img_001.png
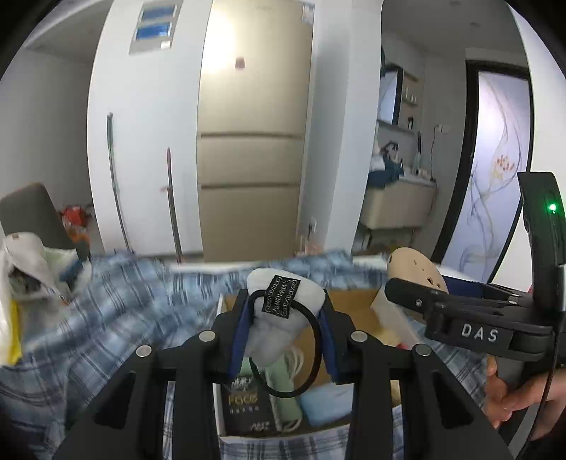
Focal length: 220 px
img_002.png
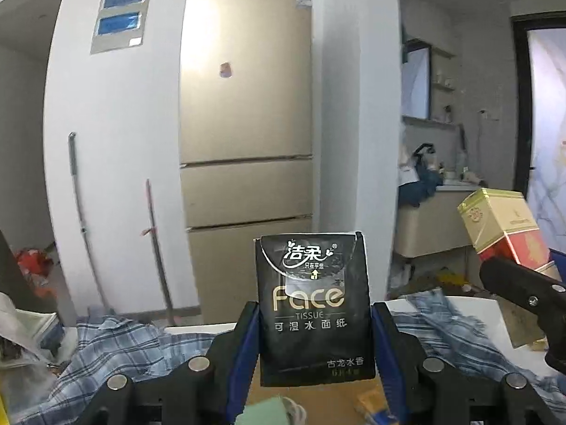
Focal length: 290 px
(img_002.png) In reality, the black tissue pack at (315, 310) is 0.047 m wide.
